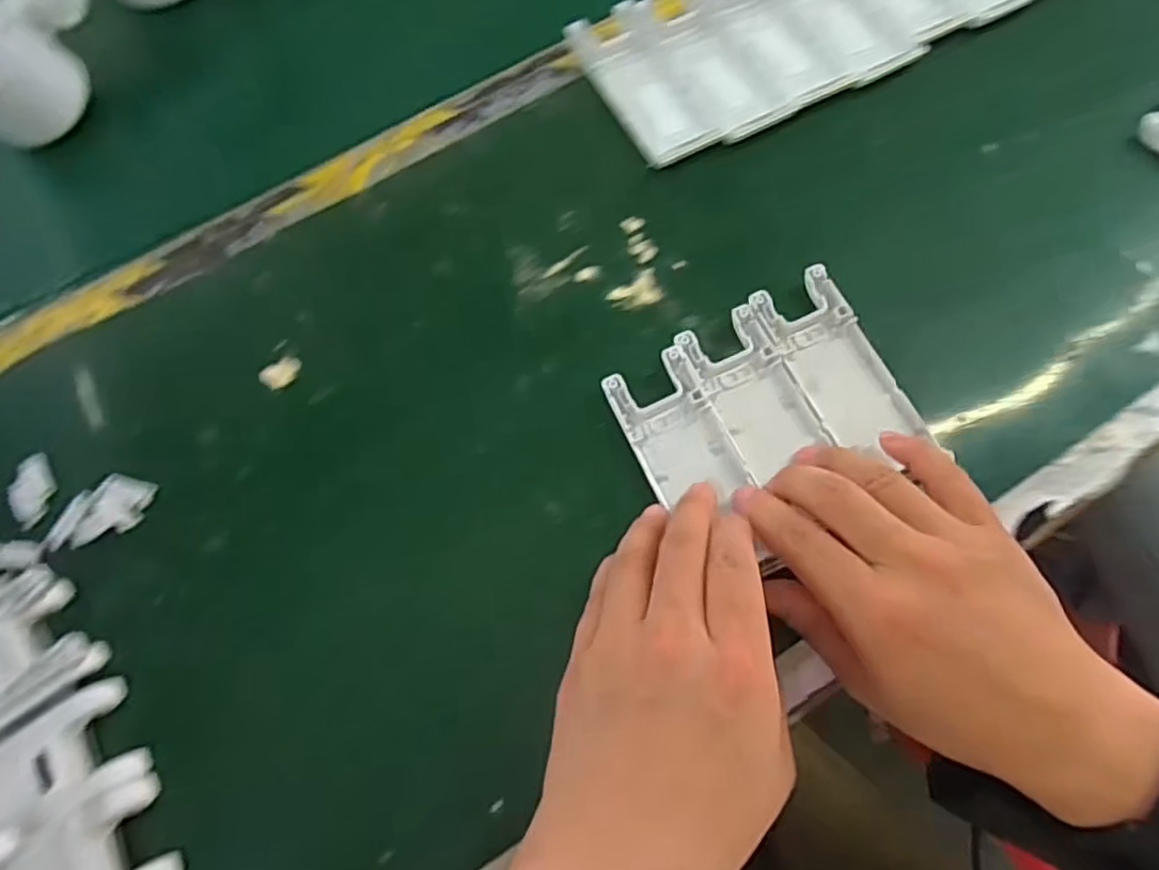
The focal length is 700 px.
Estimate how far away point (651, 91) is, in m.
0.363
